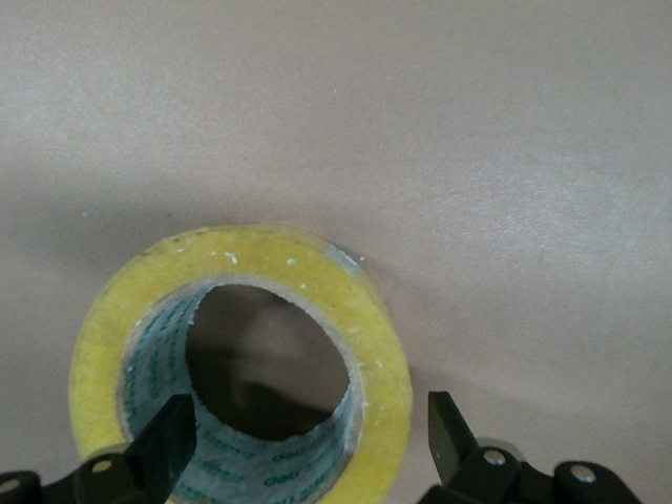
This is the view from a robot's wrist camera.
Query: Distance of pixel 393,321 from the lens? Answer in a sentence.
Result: Pixel 393,321 is at a depth of 16.8 centimeters.
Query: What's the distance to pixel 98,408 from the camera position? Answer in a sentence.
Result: The depth of pixel 98,408 is 13.2 centimeters.
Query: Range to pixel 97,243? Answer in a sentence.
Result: The depth of pixel 97,243 is 17.1 centimeters.
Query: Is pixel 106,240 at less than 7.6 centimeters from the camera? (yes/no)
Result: No
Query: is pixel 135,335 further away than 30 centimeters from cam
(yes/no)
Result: No
